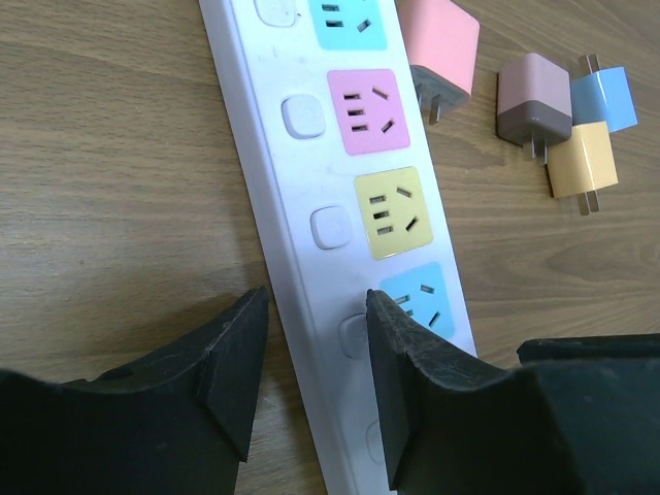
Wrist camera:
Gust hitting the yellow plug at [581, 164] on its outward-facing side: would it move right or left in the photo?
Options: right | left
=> left
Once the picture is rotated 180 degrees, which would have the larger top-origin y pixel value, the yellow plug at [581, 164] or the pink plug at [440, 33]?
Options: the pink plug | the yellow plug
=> the pink plug
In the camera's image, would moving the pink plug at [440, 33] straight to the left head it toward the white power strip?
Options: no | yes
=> yes
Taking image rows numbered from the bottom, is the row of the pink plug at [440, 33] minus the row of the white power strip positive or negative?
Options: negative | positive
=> positive
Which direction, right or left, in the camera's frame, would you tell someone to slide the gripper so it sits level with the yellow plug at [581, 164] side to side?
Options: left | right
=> right
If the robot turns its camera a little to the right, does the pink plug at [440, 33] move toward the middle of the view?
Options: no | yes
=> yes
